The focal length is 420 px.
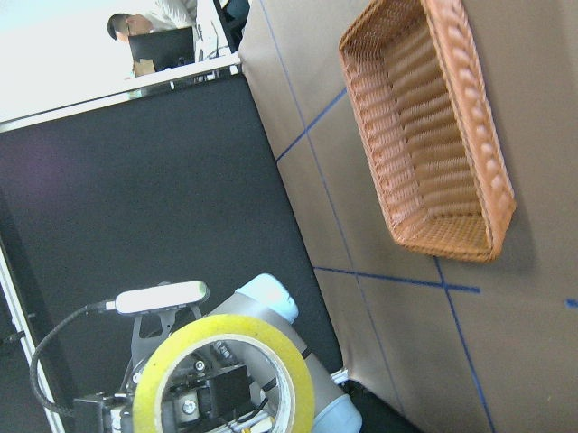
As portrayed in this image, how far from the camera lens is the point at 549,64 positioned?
41.1 cm

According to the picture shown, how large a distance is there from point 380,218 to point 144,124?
3.146 ft

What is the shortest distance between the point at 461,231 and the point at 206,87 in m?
1.18

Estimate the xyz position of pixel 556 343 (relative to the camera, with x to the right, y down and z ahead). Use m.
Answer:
(0.335, 0.161, 0.523)

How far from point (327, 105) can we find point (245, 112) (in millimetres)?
657

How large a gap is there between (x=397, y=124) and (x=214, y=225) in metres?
0.94

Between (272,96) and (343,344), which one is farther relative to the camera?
(343,344)

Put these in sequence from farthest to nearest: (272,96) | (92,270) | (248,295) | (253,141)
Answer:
(253,141)
(92,270)
(272,96)
(248,295)

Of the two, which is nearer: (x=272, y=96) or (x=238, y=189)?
(x=272, y=96)

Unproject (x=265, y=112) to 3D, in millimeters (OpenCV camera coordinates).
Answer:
(-82, -349, 1415)

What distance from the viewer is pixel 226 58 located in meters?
1.49

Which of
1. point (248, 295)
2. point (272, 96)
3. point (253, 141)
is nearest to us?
point (248, 295)

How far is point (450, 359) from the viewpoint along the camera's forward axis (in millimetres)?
789

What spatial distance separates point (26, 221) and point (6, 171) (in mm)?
172

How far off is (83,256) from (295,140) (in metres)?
0.80

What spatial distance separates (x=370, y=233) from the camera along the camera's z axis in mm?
942

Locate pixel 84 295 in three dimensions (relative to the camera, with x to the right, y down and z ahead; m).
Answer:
(-0.674, 0.263, 1.368)

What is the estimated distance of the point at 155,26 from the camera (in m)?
2.71

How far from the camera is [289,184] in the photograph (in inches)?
56.58

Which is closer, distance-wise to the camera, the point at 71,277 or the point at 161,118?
the point at 71,277

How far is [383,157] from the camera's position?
68.0cm

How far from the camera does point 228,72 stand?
1.52 meters

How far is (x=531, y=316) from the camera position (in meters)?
0.55
